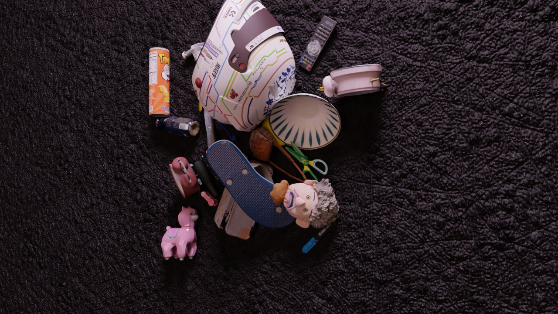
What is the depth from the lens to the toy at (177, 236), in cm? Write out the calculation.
Edges: (182, 206), (182, 260)
Actual size across the view ≈ 16.3 cm
Apparent size = 260 - 206 = 54 px
Focal length ≈ 400 px
Depth = focal length × actual size / apparent size = 400 × 16.3 / 54 = 120.7 cm
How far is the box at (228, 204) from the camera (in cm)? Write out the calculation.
Edges: (257, 162), (228, 234)
Actual size across the view ≈ 21.9 cm
Apparent size = √((257 - 228)² + (234 - 162)²) = 78 px
Depth = focal length × actual size / apparent size = 400 × 21.9 / 78 = 112.3 cm
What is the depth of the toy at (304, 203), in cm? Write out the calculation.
Edges: (273, 201), (337, 201)
Actual size across the view ≈ 15.8 cm
Apparent size = 337 - 273 = 64 px
Depth = focal length × actual size / apparent size = 400 × 15.8 / 64 = 98.8 cm
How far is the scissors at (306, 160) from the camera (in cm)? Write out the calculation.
Edges: (284, 147), (327, 173)
Actual size across the view ≈ 12.7 cm
Apparent size = √((327 - 284)² + (173 - 147)²) = 50 px
Depth = focal length × actual size / apparent size = 400 × 12.7 / 50 = 101.6 cm
